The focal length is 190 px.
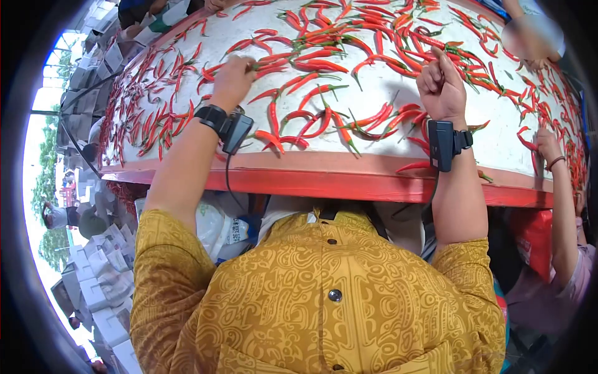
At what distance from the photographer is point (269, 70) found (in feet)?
1.118

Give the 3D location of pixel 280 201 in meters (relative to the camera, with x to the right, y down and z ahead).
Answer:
(-0.077, 0.030, 0.476)

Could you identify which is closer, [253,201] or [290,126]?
[290,126]

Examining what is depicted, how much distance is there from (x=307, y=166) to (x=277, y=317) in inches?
9.78

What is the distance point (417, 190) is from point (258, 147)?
303 millimetres

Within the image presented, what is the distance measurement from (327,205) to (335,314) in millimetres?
287

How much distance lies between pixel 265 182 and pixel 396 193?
228 millimetres

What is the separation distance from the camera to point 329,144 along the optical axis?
1.084 ft

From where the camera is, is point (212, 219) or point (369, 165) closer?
point (369, 165)

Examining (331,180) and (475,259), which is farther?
(331,180)

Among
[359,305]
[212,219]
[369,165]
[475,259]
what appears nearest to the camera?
[359,305]

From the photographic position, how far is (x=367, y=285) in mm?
163

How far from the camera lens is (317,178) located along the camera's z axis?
323 mm

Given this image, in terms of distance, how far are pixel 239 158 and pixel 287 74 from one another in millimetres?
199

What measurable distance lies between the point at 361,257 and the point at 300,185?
0.172 meters

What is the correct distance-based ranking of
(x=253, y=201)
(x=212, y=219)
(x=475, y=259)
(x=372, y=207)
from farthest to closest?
(x=253, y=201), (x=212, y=219), (x=372, y=207), (x=475, y=259)

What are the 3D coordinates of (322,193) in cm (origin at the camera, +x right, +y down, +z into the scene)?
(1.9, 0.5, 32.5)

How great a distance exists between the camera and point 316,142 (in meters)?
0.335

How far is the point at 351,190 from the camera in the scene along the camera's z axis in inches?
12.47

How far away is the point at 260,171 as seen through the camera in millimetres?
335

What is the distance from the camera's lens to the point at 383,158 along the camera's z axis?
1.031 feet

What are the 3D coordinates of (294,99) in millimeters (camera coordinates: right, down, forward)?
(-32, -174, 339)

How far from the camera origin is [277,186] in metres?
0.333
